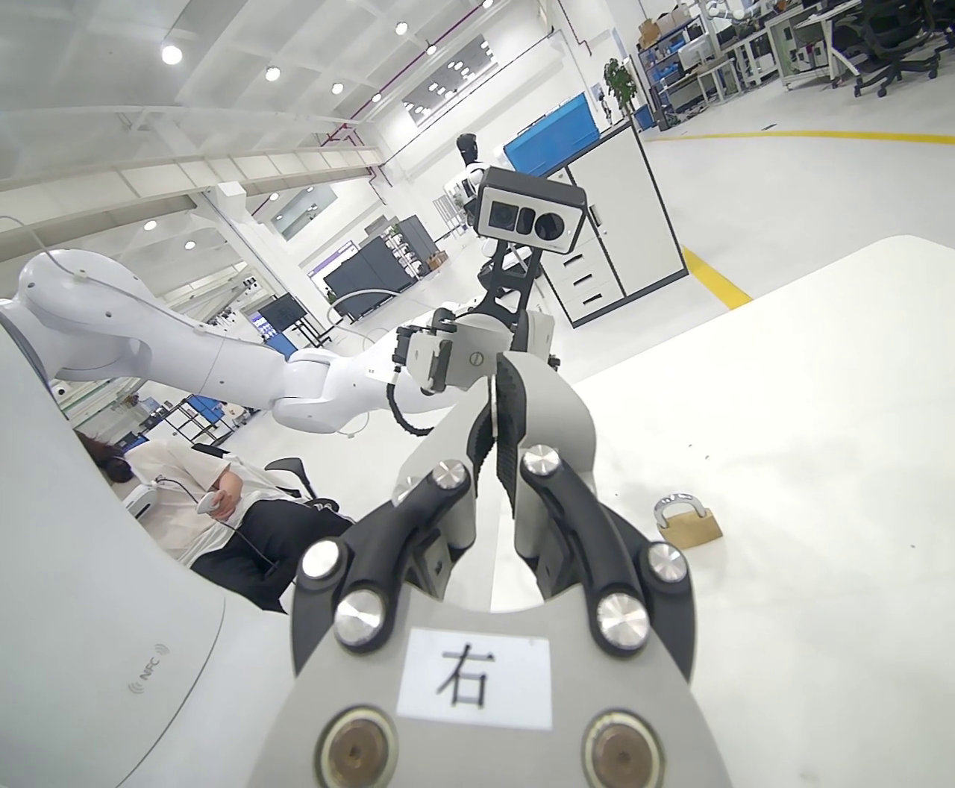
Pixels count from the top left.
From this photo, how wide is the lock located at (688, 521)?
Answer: 5 cm
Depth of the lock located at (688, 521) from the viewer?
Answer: 29 cm
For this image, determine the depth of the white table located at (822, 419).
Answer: 31 cm
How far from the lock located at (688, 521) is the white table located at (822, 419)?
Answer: 16 cm
